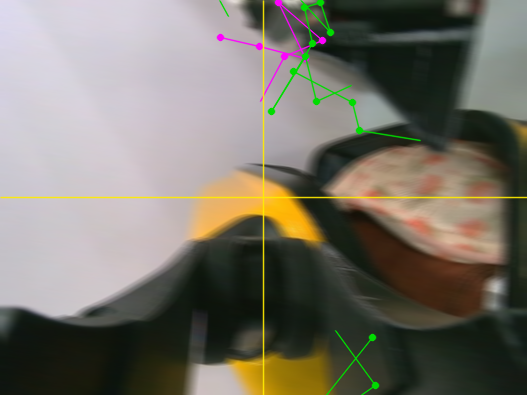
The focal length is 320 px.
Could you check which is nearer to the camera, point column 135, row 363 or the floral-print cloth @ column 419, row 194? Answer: point column 135, row 363
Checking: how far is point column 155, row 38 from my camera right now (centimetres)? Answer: approx. 56.1 cm
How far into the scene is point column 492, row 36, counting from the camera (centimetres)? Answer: approx. 40.7 cm
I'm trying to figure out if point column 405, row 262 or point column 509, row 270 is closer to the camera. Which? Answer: point column 509, row 270
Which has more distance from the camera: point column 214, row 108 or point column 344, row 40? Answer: point column 214, row 108
